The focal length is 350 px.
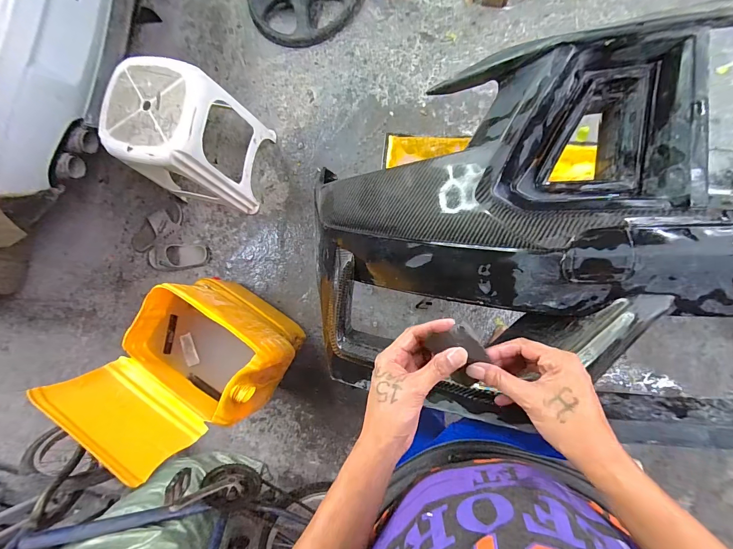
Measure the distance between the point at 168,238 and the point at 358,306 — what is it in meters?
0.845

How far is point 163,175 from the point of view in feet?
4.470

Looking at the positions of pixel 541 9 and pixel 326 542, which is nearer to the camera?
pixel 326 542

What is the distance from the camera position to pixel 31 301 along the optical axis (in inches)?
60.37

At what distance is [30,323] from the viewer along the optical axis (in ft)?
5.036

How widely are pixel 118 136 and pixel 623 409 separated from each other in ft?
4.273

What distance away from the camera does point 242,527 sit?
1.277m

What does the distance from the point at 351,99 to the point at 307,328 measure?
0.932 m

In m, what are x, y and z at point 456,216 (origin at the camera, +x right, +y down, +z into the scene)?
(0.128, -0.082, 0.495)

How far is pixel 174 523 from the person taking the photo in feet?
3.371

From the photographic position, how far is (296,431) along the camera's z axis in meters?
1.329

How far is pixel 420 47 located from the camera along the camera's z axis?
1.405 metres

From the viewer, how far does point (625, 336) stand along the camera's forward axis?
393mm

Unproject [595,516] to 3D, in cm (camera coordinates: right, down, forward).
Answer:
(19.6, 20.7, 29.4)

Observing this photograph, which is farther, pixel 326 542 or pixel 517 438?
pixel 517 438

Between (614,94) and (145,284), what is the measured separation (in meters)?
1.652

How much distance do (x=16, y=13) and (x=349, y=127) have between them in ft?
3.304

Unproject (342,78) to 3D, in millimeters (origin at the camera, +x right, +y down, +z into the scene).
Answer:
(-97, -800, 1434)

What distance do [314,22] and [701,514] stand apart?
2.280 m

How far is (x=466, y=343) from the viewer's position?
36.1cm

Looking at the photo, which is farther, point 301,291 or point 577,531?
point 301,291

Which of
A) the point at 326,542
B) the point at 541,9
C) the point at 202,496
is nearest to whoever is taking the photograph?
the point at 326,542

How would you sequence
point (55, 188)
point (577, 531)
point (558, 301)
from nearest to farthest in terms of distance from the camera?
1. point (577, 531)
2. point (558, 301)
3. point (55, 188)
